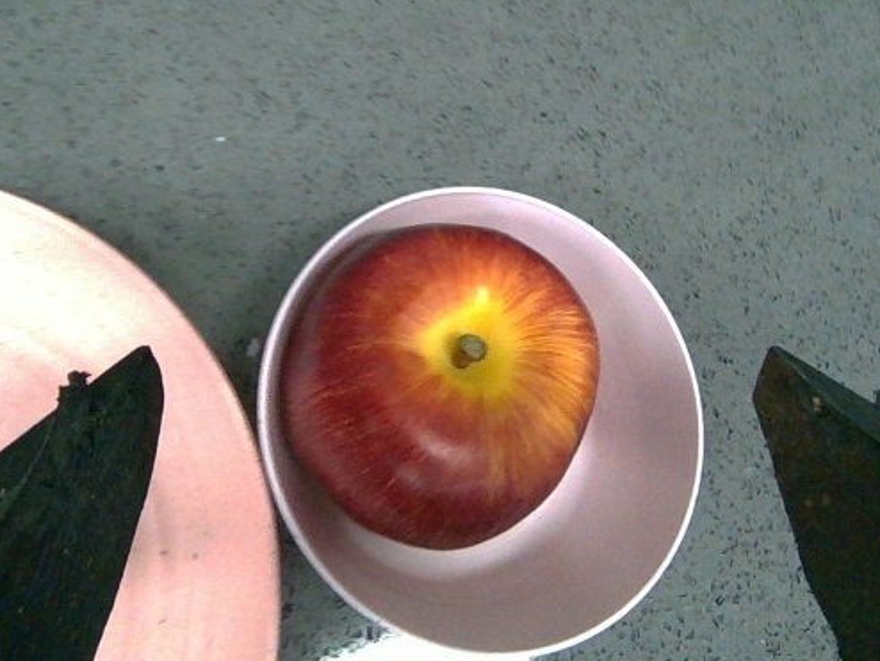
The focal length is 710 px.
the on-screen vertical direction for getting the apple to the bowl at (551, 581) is down
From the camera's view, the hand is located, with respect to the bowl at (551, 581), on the left.
